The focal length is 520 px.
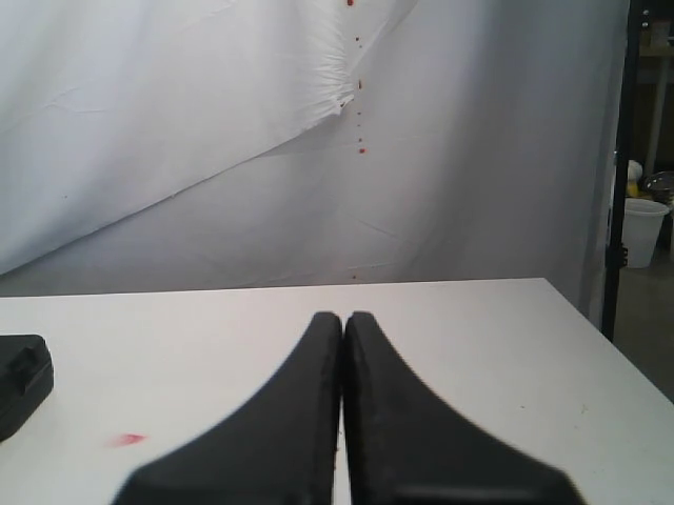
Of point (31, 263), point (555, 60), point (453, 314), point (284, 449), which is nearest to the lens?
point (284, 449)

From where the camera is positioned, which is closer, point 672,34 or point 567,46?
point 567,46

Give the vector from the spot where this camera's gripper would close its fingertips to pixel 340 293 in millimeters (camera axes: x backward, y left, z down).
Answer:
(-572, -4, 49)

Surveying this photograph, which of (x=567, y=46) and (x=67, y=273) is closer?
(x=567, y=46)

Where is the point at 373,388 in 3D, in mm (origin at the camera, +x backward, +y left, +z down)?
(-82, -6, 25)

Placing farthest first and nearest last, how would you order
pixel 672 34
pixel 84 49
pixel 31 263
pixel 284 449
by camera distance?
1. pixel 672 34
2. pixel 31 263
3. pixel 84 49
4. pixel 284 449

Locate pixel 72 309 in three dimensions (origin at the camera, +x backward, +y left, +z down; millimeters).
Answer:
(-657, 332, 99)

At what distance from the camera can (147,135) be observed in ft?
2.963

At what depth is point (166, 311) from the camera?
648 millimetres

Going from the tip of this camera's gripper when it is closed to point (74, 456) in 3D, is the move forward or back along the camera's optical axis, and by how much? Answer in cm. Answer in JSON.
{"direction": "forward", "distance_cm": 29.5}

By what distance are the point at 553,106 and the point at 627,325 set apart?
4.397 feet

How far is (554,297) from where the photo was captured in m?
0.671

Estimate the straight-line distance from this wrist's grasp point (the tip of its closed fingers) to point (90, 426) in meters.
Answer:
0.413

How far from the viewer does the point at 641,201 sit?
99.79 inches

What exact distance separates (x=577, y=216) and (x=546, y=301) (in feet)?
1.360

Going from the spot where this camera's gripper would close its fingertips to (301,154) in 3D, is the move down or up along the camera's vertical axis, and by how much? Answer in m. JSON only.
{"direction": "up", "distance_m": 0.173}

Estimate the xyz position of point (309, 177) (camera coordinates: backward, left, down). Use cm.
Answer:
(-95.0, 5.0, -9.9)

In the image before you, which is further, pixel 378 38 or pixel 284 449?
pixel 378 38

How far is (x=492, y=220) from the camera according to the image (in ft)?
3.279

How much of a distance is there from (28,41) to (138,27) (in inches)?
6.91

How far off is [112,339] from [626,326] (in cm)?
189.0

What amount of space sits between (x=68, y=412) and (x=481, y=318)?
17.44 inches

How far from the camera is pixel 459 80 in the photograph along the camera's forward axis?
2.996 ft

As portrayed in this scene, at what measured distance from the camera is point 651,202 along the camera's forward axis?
251.6cm

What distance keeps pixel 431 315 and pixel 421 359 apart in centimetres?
9.9

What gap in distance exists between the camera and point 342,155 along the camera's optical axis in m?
0.943

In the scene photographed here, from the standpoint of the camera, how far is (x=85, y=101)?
0.879 m
